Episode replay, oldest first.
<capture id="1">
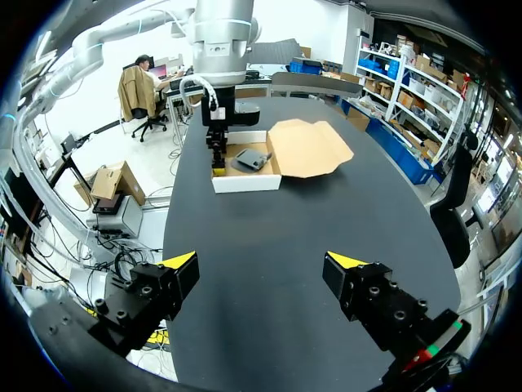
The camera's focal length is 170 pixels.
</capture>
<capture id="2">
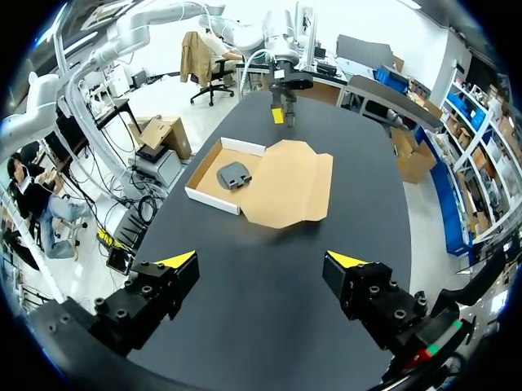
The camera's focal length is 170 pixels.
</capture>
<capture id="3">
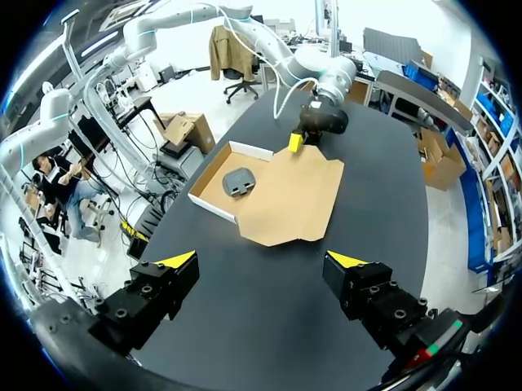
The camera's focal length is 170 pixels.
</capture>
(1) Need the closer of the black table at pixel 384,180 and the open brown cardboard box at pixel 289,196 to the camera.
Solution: The open brown cardboard box
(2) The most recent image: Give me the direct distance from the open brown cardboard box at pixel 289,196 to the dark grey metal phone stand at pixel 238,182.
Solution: 5.6 inches
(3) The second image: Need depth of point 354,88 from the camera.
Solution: 54.1 inches
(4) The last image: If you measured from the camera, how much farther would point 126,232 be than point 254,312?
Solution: 37.2 inches
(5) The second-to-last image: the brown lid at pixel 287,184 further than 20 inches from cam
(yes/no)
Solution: No
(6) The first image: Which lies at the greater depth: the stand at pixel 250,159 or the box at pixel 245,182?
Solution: The stand
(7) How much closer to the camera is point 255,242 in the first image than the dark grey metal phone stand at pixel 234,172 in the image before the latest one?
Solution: 5.7 inches
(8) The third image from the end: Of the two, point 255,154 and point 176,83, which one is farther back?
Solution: Point 176,83
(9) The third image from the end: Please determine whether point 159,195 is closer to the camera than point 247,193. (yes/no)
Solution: No
